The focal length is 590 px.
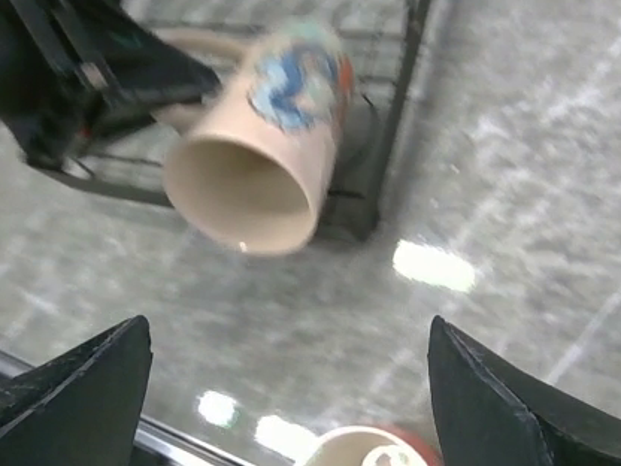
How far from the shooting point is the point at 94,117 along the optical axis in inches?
11.01

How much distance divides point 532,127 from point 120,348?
373 millimetres

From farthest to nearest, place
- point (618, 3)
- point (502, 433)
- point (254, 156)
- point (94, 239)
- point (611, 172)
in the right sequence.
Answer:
point (94, 239), point (618, 3), point (611, 172), point (254, 156), point (502, 433)

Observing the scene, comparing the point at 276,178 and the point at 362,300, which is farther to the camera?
the point at 362,300

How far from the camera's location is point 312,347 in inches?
17.06

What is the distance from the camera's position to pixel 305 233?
0.336 m

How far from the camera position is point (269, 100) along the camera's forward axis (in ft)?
1.044

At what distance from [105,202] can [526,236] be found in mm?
354

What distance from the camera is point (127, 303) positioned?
492 mm

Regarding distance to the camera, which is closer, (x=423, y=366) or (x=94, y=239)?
(x=423, y=366)

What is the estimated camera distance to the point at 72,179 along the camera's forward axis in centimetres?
48.1

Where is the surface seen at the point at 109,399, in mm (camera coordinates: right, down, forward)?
(-42, 34, 119)

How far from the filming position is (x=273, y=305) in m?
0.451

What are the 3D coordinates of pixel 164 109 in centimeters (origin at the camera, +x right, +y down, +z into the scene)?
(-7.8, -6.6, 31.8)

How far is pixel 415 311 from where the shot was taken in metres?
0.417

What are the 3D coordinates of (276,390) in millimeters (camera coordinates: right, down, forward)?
(-25, 118, 434)

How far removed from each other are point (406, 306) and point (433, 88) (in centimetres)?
16.9

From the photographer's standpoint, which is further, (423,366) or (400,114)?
(400,114)

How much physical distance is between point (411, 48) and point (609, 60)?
0.140 m

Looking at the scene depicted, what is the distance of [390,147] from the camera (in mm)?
431

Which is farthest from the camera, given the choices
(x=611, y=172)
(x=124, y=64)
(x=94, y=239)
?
(x=94, y=239)

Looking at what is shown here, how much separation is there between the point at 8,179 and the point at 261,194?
33.5 centimetres

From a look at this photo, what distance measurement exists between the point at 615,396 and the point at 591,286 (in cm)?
7.2
